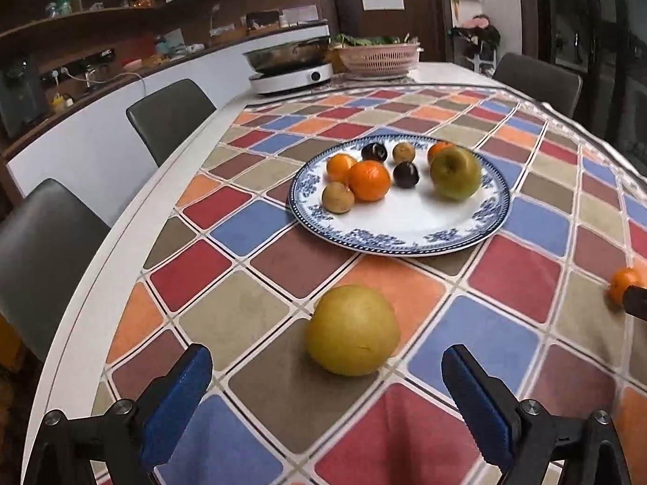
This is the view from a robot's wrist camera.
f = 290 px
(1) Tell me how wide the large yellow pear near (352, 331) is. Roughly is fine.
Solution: around 4 cm
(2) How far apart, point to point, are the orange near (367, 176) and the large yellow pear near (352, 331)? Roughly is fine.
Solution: around 16 cm
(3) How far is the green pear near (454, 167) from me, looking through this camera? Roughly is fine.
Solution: around 22 cm
